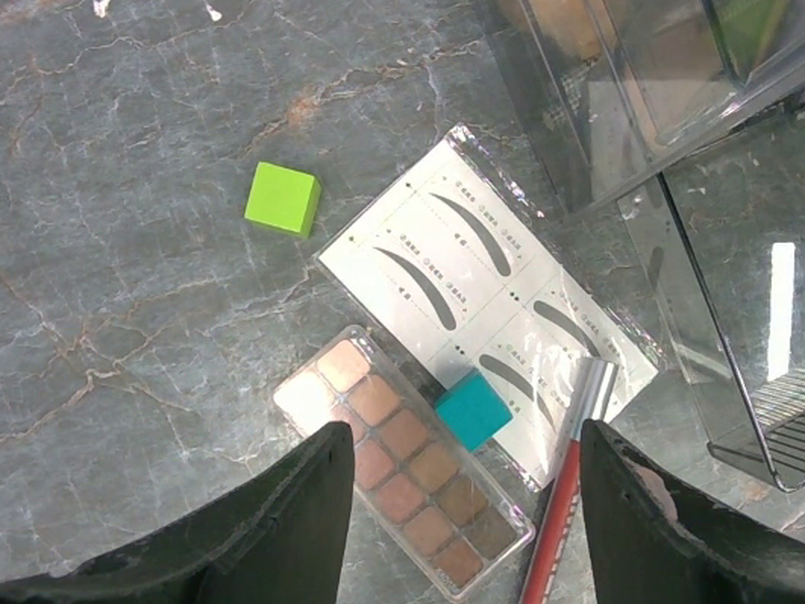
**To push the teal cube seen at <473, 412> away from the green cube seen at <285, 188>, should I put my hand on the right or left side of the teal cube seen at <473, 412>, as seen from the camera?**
left

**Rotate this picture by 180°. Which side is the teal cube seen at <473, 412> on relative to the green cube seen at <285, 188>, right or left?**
left

